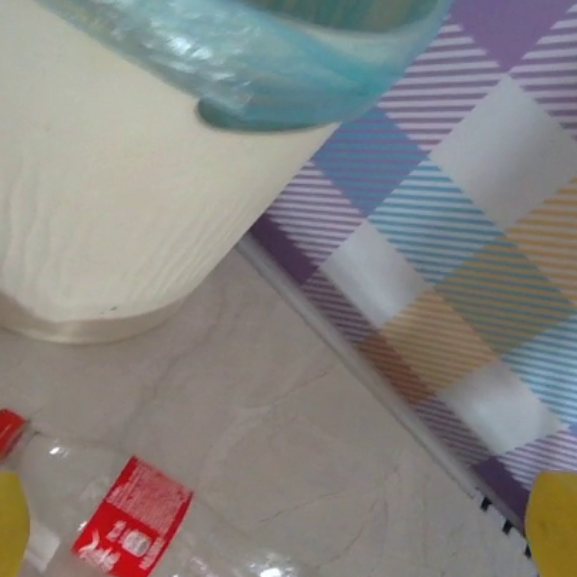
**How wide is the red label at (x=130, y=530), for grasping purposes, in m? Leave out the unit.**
0.044

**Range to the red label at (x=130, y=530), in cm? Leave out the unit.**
31.0

